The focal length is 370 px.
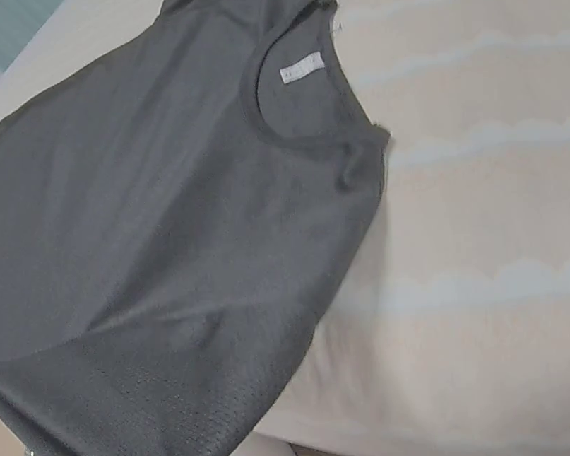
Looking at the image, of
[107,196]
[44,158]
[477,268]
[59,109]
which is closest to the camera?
[477,268]

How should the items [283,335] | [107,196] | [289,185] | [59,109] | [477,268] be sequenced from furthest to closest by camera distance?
[59,109]
[107,196]
[289,185]
[477,268]
[283,335]

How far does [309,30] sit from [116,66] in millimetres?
263

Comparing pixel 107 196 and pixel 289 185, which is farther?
pixel 107 196

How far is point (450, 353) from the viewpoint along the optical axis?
150mm

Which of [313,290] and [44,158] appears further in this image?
[44,158]

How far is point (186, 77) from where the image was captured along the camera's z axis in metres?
0.319

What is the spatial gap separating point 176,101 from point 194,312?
0.690ft

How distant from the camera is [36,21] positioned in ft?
5.758

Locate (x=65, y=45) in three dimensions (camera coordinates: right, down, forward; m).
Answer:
(-0.428, -0.403, 0.642)

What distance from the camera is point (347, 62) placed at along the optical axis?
0.261 meters

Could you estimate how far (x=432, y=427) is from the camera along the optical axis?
0.154 metres

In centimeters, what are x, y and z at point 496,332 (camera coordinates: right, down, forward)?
(9.0, 3.9, 14.6)

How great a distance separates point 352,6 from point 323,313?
26.6cm

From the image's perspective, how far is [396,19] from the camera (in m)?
0.269

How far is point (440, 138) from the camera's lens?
20.0cm

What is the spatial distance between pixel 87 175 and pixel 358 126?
23.0 centimetres

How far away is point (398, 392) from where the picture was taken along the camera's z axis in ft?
0.512

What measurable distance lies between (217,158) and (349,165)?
8.0 cm

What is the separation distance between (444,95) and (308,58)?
0.349ft

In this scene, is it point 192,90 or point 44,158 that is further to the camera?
point 44,158

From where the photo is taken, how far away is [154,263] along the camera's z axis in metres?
0.197

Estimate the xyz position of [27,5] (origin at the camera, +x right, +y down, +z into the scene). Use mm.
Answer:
(-1381, -1394, 1651)
